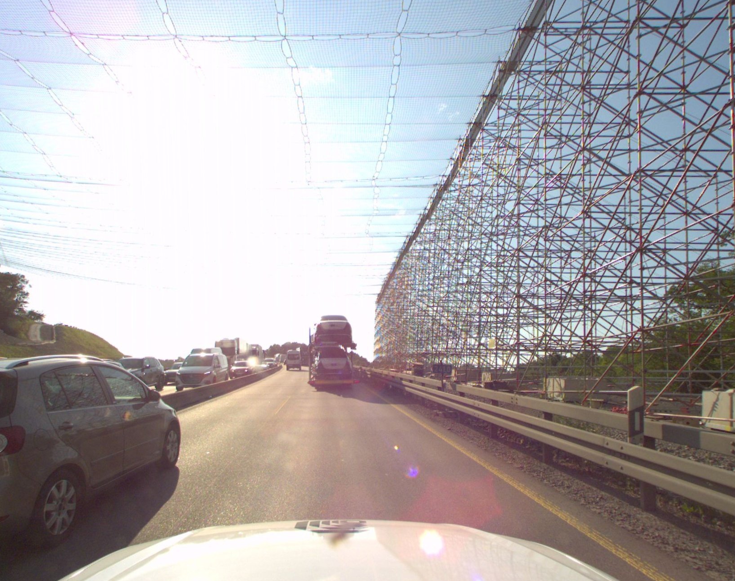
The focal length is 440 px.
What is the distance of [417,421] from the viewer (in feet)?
33.7

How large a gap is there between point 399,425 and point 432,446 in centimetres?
225

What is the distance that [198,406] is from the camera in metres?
13.7

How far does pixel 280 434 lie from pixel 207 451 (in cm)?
198

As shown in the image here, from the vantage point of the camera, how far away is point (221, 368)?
22943 millimetres

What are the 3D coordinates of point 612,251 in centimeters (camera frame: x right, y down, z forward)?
(1026, -153, 2007)

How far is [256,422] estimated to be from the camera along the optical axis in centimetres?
1003

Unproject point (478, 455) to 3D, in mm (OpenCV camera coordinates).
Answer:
(1682, 2483, 6629)

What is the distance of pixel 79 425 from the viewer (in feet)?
12.0

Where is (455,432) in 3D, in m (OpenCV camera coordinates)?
(1.79, 2.86, 8.90)

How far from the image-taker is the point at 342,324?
2104cm

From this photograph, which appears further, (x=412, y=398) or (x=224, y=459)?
(x=412, y=398)

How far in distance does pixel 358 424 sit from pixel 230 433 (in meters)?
2.93

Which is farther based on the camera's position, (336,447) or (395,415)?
(395,415)

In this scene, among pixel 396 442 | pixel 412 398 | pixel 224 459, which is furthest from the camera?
pixel 412 398

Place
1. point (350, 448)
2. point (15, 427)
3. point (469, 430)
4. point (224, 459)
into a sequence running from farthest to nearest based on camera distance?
point (469, 430), point (350, 448), point (224, 459), point (15, 427)

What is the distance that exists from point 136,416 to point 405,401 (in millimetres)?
11359

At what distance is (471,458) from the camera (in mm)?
6388

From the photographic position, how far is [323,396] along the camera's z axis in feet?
58.1

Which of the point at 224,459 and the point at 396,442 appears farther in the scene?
the point at 396,442

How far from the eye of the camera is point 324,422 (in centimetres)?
1013

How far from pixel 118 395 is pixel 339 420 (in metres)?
6.65

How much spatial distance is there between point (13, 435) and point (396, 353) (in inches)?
2276
